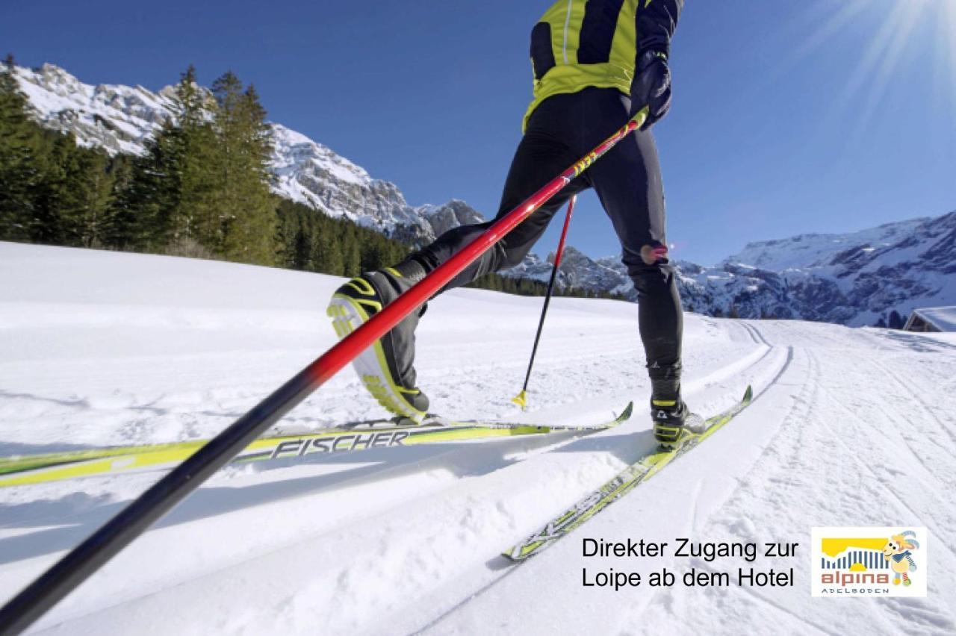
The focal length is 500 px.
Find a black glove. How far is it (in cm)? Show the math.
Pixel: (651, 86)
Edges: (646, 129), (653, 50)
Apparent size = √((653 - 646)² + (129 - 50)²) = 79 px
Real size ≈ 21.3 cm
Depth = focal length × real size / apparent size = 500 × 21.3 / 79 = 134.8 cm
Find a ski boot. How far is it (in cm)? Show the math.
Pixel: (391, 347)
Edges: (368, 272), (402, 417)
Apparent size = √((402 - 368)² + (417 - 272)²) = 149 px
Real size ≈ 32.7 cm
Depth = focal length × real size / apparent size = 500 × 32.7 / 149 = 109.7 cm
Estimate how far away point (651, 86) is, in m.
1.329
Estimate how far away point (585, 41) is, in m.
1.329
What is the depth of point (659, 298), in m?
1.340
